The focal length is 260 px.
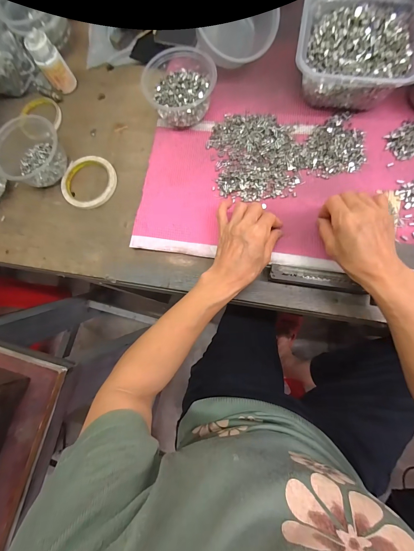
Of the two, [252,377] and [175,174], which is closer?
[175,174]

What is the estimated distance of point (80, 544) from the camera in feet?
0.545

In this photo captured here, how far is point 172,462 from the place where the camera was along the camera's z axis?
254mm

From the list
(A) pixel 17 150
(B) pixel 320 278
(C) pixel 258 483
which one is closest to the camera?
(C) pixel 258 483

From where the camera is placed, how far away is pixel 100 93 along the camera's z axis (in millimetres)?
494

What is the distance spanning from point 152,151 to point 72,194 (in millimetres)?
161

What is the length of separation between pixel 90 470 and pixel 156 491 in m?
0.060

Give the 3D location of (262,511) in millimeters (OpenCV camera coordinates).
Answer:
(46, 198, 214)

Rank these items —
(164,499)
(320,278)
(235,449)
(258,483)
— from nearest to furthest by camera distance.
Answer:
(164,499), (258,483), (235,449), (320,278)

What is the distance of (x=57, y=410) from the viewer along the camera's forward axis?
45.3cm

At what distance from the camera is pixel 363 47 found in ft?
1.288

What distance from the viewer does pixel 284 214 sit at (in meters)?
0.396

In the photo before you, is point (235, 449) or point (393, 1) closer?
point (235, 449)

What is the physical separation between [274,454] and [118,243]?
37.2cm

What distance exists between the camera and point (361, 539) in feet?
0.691

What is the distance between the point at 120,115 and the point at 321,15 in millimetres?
366

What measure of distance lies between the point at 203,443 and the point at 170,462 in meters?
0.053

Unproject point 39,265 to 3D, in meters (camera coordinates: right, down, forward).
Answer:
(-0.288, -0.017, 0.440)

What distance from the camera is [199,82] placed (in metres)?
0.422

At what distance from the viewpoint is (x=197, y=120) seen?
0.430 metres

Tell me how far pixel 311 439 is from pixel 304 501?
0.154 metres

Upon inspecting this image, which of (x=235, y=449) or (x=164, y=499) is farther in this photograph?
(x=235, y=449)

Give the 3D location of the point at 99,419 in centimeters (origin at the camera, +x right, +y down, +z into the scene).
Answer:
(-11.5, 15.4, 27.4)
